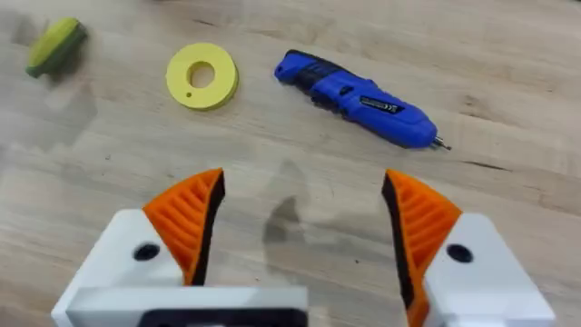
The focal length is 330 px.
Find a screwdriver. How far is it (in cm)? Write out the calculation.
Position in the image: (358, 98)
Edge pixels: (281, 61), (441, 142)
Span in pixels = √((441 − 281)² + (142 − 61)²) = 179 px
Physical span ≈ 22.3 cm
Depth = focal length × physical span / span in pixels = 330 × 22.3 / 179 = 41.1 cm
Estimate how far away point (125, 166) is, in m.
0.424
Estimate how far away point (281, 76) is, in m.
0.414
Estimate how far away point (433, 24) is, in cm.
44.3
